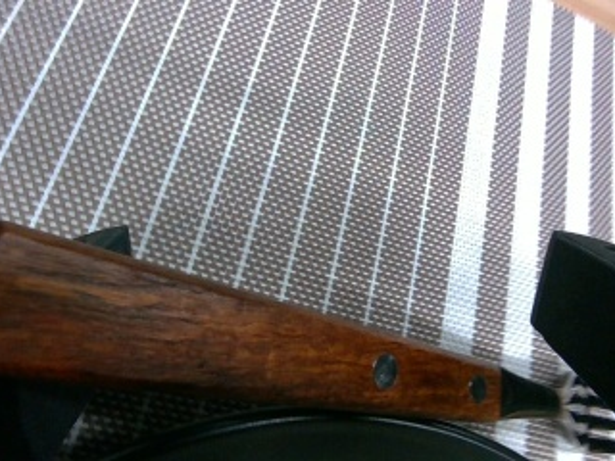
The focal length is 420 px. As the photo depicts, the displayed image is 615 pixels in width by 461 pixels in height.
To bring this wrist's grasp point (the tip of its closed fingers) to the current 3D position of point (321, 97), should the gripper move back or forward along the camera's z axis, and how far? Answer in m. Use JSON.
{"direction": "forward", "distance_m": 0.019}

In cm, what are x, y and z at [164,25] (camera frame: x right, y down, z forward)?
(-4.2, -6.1, 12.2)

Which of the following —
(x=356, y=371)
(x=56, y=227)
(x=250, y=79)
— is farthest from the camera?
(x=250, y=79)

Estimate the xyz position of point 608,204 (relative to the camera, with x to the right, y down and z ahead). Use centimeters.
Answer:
(11.5, -1.0, 16.2)

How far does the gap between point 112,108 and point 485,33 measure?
139mm

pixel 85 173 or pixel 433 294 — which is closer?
pixel 85 173

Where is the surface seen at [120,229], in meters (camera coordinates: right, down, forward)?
(-0.037, 0.000, 0.082)

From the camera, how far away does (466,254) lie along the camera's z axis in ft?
0.45

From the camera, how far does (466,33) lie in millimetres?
159

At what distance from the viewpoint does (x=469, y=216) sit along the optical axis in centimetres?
14.0

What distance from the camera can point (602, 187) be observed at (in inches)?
6.41

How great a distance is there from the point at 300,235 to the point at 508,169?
0.270ft

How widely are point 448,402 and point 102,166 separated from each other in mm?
99

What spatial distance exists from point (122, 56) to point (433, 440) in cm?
12.3

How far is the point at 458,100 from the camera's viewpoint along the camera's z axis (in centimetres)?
15.0

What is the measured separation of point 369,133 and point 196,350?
96mm

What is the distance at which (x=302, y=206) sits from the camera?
122 mm

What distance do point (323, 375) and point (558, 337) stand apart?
55mm

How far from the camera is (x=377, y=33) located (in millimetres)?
145

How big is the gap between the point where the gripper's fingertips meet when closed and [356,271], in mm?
13

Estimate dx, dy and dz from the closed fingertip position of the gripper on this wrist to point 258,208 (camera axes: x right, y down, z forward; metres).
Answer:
(-0.020, -0.014, 0.004)

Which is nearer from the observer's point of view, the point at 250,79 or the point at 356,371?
the point at 356,371

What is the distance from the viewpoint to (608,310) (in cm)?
7.8

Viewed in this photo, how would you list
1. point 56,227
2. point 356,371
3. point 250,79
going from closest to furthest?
point 356,371
point 56,227
point 250,79

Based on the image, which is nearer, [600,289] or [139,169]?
[600,289]

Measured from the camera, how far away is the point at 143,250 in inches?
4.16

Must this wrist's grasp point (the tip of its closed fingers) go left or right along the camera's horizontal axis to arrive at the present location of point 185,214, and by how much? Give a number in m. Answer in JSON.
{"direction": "left", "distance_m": 0.039}
